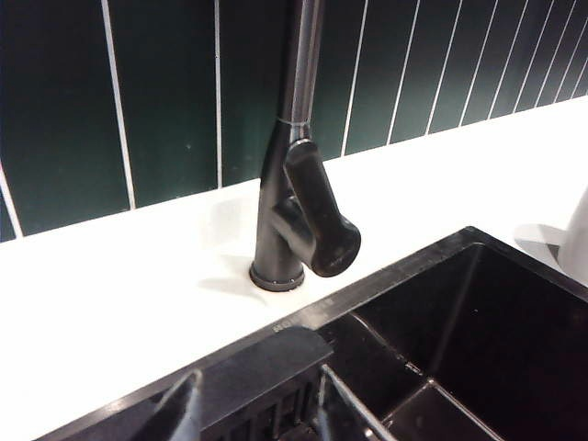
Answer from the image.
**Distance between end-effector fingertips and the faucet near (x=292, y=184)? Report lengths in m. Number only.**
0.155

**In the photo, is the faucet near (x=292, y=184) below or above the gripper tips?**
above

